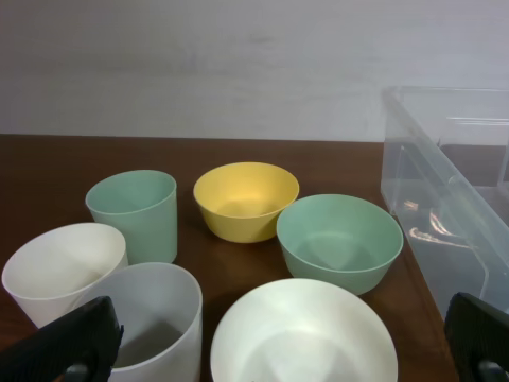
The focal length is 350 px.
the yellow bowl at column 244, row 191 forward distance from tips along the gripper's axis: 330 millimeters.
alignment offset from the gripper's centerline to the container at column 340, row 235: Right: 61 millimeters, down: 142 millimeters.
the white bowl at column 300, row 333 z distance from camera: 274 millimeters.
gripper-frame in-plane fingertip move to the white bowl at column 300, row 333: Right: 12 millimeters, down: 150 millimeters.
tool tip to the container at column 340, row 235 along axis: 257 millimeters.
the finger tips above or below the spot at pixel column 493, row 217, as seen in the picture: Below.
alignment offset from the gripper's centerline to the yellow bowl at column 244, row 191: Left: 55 millimeters, down: 123 millimeters.
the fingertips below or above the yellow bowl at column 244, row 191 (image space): Below.
